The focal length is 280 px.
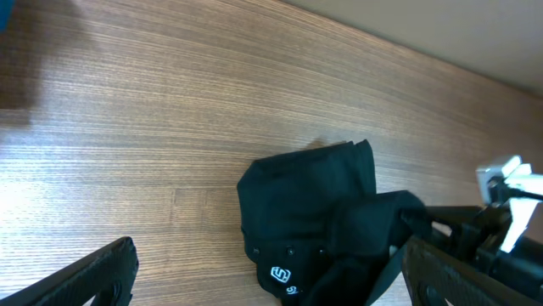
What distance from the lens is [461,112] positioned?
1.879ft

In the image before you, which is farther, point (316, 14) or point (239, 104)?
point (316, 14)

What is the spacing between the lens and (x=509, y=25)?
45.0 cm

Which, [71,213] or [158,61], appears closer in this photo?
[71,213]

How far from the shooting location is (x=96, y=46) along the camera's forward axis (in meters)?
0.300

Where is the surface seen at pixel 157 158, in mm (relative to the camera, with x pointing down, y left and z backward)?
(5, 131, -314)

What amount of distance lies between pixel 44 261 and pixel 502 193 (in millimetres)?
433

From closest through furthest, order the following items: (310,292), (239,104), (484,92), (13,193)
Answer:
(13,193) < (310,292) < (239,104) < (484,92)

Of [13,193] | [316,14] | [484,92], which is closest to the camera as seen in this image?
[13,193]

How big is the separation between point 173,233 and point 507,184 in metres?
0.336

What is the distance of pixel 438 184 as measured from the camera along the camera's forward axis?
0.517m

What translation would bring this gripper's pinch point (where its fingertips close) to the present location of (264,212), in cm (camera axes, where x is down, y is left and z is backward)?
(3.4, 0.8, -22.7)

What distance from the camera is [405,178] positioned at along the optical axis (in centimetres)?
48.1

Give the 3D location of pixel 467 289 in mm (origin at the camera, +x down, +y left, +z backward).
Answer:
(32, -47, -65)

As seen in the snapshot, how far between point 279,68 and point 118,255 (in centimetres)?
35.2

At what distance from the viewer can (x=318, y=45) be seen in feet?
1.411

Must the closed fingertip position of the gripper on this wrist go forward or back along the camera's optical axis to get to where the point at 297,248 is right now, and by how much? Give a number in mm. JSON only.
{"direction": "forward", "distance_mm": 231}

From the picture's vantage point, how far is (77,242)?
0.899ft

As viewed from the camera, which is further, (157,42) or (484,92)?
(484,92)

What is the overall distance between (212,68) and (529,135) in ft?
2.616

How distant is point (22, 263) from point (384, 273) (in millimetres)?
369

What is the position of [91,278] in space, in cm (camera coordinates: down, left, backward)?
(3.3, 4.8, -7.2)

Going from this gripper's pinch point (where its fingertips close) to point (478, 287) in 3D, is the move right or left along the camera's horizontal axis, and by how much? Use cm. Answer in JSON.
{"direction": "right", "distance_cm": 4.8}

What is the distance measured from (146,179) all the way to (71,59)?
148 millimetres

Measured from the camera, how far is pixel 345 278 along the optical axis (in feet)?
1.047

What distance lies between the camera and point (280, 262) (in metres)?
0.325

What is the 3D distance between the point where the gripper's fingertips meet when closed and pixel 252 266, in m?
0.275
